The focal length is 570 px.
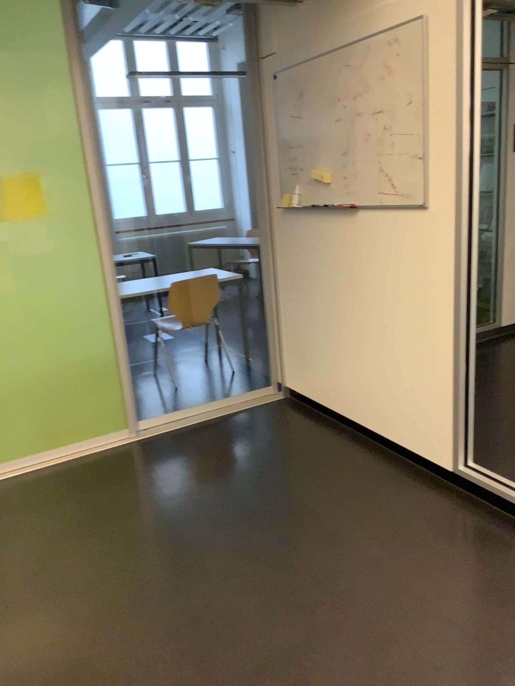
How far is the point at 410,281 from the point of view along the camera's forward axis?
2660 millimetres

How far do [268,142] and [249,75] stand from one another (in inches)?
17.2

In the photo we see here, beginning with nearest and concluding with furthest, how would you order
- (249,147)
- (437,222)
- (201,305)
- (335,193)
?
(437,222) < (335,193) < (249,147) < (201,305)

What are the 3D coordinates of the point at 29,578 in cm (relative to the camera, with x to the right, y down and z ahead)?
(-91, 97, 229)

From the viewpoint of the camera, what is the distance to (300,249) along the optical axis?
3.48 meters

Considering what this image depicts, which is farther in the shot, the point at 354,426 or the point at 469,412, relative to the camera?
the point at 354,426

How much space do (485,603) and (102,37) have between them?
126 inches

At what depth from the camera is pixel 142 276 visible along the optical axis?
4.79 metres

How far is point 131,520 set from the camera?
104 inches

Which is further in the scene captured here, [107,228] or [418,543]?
[107,228]

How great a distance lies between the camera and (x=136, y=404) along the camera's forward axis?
13.3 feet

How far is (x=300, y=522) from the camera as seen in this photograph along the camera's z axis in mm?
2508

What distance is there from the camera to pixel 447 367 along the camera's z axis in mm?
2561

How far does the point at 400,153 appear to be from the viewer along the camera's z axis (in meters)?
2.55

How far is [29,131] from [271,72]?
141 cm

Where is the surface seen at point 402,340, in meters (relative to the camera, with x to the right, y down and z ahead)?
(0.71, 0.02, 2.79)

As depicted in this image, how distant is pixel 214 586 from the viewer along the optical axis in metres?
2.15

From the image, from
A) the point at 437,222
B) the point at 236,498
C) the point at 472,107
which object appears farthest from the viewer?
the point at 236,498

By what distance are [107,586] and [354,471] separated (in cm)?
130

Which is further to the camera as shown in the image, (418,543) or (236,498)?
(236,498)

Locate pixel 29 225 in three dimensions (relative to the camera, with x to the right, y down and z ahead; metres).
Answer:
(-1.20, -0.59, 3.04)

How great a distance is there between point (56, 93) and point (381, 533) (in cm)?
267

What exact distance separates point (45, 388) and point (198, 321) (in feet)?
4.68
